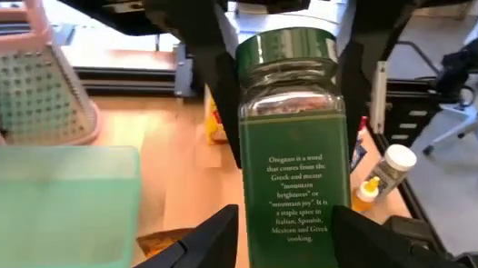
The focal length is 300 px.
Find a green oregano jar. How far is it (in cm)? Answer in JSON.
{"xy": [293, 132], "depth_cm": 11.4}
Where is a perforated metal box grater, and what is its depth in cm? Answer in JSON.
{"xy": [23, 77], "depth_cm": 40.8}
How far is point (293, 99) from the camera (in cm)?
11.4
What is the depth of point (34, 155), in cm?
43.3
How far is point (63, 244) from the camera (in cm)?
40.5
